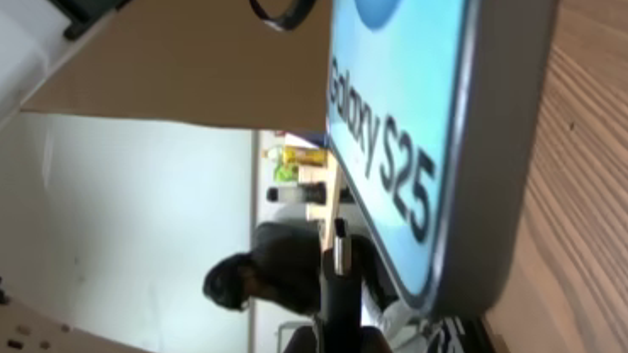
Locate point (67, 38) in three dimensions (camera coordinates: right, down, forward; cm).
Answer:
(-9.1, -5.1, 20.6)

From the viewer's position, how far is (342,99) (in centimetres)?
9.1

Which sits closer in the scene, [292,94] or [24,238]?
[292,94]

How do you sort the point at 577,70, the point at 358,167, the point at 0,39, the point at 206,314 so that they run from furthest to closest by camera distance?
the point at 206,314, the point at 577,70, the point at 0,39, the point at 358,167

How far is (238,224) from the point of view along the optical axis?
300.2 cm

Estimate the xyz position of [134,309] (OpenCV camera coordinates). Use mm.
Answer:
(-1026, 765, 3260)

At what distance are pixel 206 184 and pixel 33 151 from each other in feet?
3.072

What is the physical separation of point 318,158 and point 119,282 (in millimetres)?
1518

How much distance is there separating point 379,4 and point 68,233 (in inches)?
132.30

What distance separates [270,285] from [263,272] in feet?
0.222

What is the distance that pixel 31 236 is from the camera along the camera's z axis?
3.129 meters

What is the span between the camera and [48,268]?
10.475 ft

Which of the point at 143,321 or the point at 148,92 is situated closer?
the point at 148,92

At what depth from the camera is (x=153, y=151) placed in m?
2.888

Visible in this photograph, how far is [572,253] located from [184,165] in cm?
270.4

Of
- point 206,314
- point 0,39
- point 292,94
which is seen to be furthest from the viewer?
point 206,314

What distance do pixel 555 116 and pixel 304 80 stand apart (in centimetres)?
50.5

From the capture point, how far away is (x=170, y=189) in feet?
9.692

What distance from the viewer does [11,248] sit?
314.0 centimetres

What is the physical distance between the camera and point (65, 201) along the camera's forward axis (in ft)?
10.034

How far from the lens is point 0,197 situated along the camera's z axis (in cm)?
305.3

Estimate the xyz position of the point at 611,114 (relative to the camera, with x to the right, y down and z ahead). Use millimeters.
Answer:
(160, -33, 285)

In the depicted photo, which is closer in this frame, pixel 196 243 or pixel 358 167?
pixel 358 167
